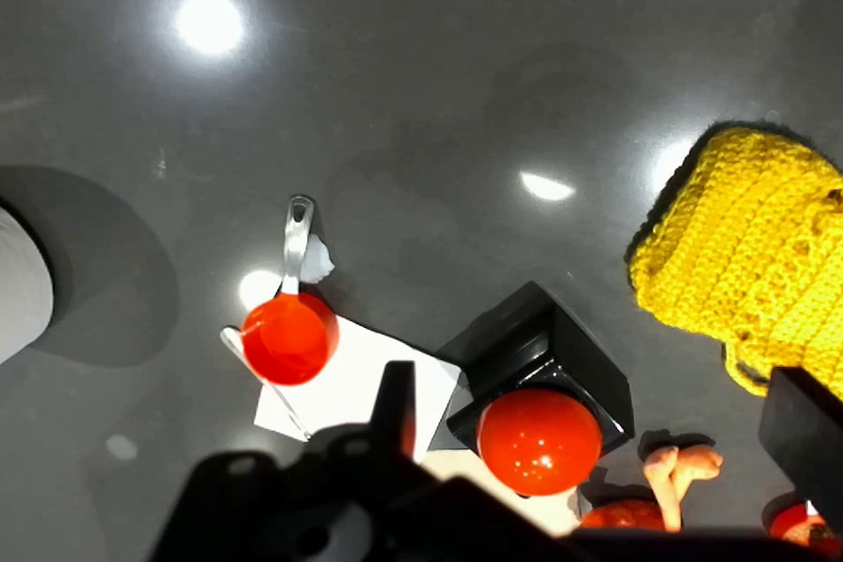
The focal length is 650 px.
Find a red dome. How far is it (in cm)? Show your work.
Location: (538, 428)
Endpoints: (477, 441), (601, 441)
Size in pixels = 601 - 477 = 124 px
Physical size ≈ 8.6 cm
Distance from the camera = focal length * physical size / size in pixels = 650 * 8.6 / 124 = 45.1 cm
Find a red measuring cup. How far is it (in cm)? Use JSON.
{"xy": [290, 331], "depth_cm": 52.3}
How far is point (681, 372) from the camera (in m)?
0.520
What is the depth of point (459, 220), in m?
0.485
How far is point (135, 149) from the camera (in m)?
0.490
